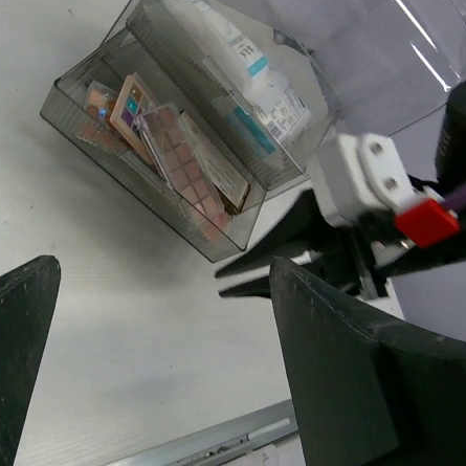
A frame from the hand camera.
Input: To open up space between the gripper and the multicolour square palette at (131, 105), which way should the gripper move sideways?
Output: Right
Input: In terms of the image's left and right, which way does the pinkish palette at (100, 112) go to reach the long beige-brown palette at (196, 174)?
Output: Right
